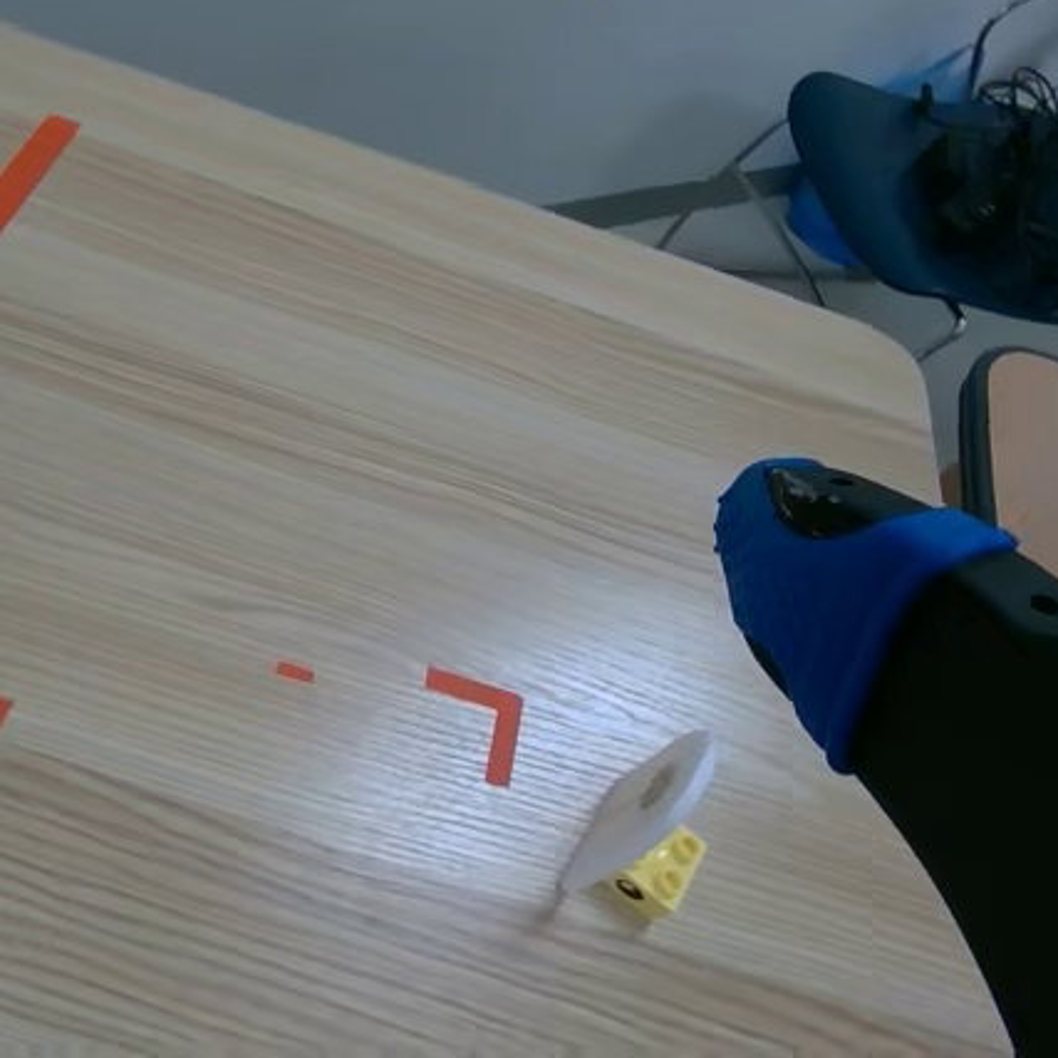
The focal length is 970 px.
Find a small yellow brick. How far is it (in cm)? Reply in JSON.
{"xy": [652, 885], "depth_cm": 36.0}
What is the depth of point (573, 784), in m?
0.399
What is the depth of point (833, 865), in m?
0.407
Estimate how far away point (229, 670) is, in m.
0.390
